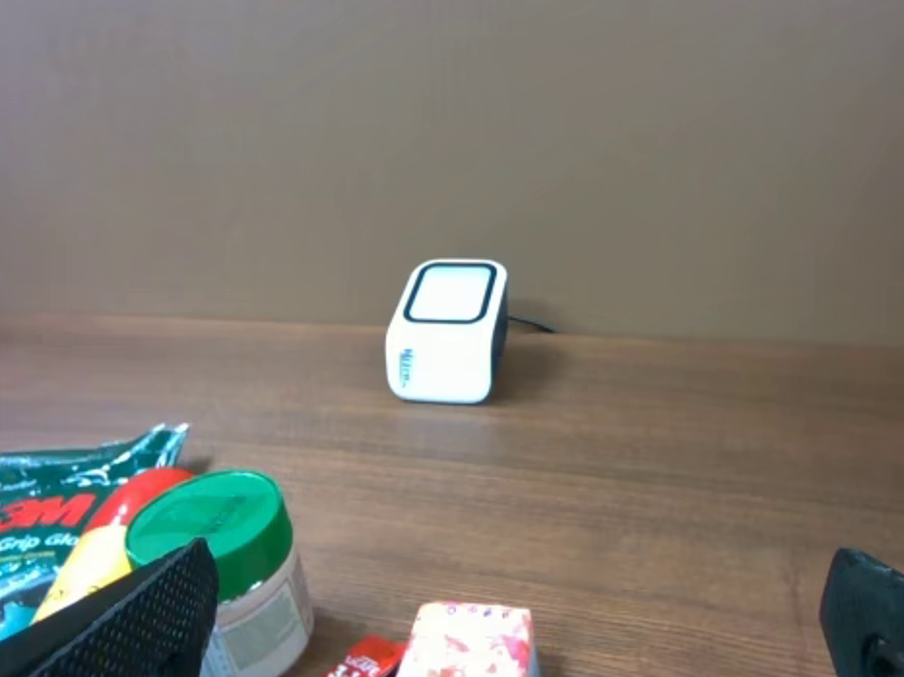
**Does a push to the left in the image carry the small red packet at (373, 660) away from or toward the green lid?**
toward

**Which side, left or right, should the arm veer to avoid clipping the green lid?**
right

